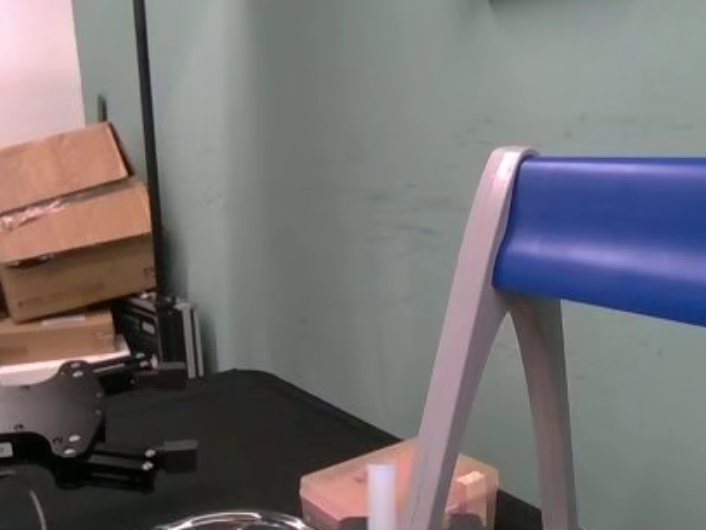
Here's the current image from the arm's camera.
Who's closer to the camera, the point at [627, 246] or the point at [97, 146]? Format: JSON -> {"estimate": "point at [627, 246]"}
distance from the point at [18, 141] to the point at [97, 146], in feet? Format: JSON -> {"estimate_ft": 2.7}
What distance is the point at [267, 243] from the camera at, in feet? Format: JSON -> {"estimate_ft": 4.8}
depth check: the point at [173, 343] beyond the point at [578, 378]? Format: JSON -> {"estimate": true}
